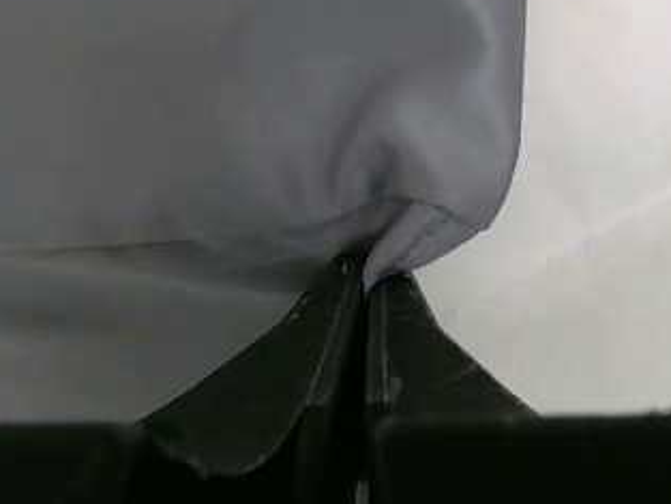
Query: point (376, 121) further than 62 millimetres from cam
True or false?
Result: True.
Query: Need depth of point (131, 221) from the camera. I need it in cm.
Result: 16.5 centimetres.
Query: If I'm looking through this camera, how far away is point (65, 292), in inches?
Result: 6.5 inches.
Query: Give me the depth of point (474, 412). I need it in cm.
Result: 8.0 centimetres.
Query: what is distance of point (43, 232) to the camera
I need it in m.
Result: 0.166 metres.
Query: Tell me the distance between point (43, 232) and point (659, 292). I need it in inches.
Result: 5.1 inches.
